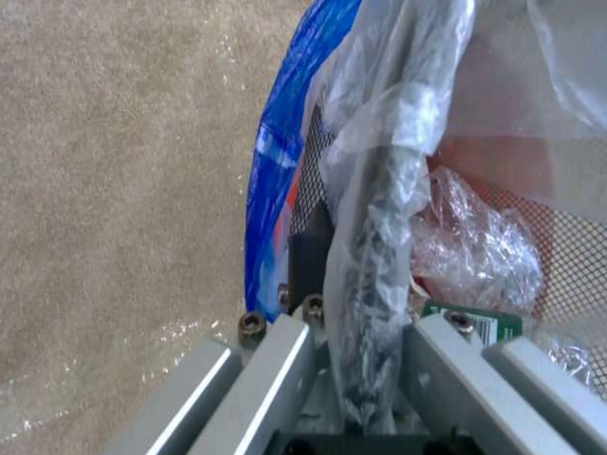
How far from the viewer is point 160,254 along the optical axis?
0.39m

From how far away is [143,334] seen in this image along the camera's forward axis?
0.38m

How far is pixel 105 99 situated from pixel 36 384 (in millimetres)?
252

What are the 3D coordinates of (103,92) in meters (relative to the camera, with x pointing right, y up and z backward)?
(-0.245, 0.124, -0.383)

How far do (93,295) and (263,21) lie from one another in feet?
1.19

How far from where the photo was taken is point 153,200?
394 mm

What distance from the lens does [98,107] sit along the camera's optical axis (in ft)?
1.25

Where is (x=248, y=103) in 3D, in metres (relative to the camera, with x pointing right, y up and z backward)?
(-0.079, 0.133, -0.454)

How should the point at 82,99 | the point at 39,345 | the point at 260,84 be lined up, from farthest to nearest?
1. the point at 260,84
2. the point at 82,99
3. the point at 39,345

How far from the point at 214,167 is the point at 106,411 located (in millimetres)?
251

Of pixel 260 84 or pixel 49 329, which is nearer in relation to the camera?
pixel 49 329

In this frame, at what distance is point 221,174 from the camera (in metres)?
0.43

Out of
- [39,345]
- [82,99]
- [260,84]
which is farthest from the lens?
[260,84]

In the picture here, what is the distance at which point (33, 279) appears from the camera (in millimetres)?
340

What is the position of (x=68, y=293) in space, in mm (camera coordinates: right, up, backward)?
(-264, -56, -351)

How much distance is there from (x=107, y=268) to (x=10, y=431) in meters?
0.15

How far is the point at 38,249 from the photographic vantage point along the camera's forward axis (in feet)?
1.13

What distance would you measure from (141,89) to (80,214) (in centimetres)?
13.7

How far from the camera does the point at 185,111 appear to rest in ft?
1.38

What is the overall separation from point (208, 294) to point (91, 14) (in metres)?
0.30

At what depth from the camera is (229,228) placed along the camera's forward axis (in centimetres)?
42.7

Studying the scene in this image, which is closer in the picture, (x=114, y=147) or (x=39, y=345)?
(x=39, y=345)
